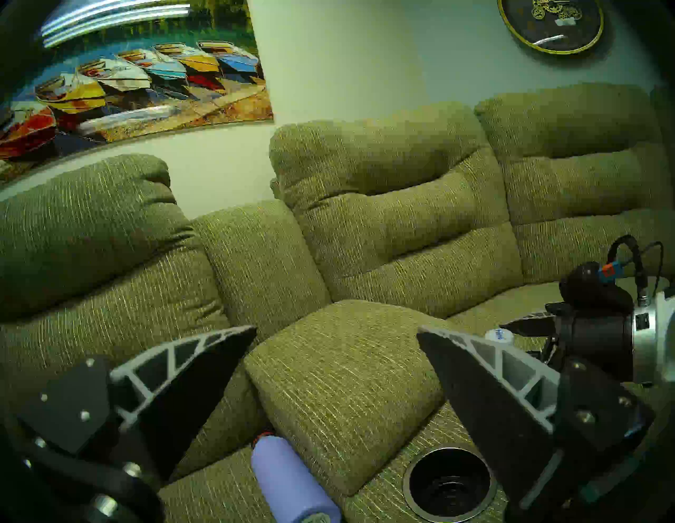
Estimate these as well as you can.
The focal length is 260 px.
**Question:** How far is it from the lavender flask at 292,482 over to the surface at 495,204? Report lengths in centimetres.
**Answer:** 86.4 centimeters

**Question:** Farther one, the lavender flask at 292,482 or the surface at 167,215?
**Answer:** Probably the surface at 167,215.

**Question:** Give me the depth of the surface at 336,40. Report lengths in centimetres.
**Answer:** 113.3 centimeters.

